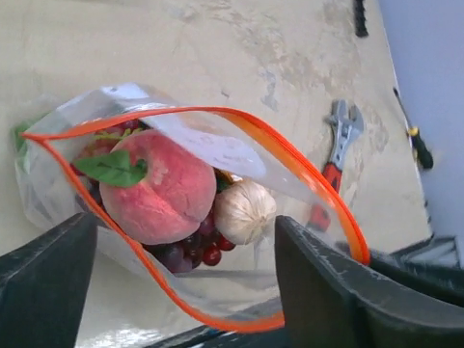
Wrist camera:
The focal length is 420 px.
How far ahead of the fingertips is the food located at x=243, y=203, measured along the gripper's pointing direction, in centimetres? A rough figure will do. around 8cm
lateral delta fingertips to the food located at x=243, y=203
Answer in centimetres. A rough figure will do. right 3cm
